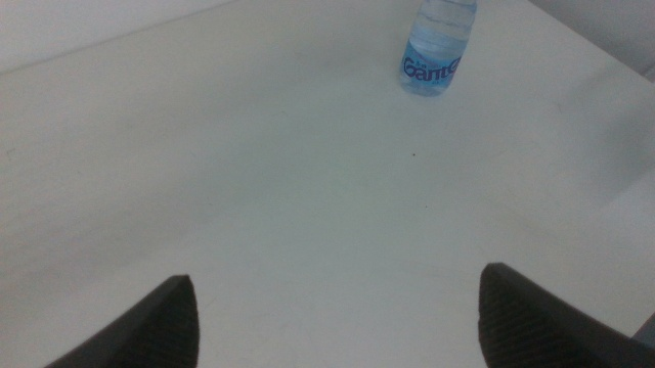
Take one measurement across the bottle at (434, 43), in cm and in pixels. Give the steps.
Physical size: about 6.2 cm
Opposite edges: (410, 35), (463, 53)
Size in pixels = sqrt((463 - 410)^2 + (53 - 35)^2) = 56 px
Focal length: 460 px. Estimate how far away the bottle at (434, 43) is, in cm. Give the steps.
Distance = focal length * physical size / size in pixels = 460 * 6.2 / 56 = 50.9 cm
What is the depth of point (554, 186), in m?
0.497
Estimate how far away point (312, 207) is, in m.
0.457
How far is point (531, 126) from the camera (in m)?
0.551
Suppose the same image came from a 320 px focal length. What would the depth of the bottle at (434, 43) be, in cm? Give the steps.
Distance = focal length * physical size / size in pixels = 320 * 6.2 / 56 = 35.4 cm
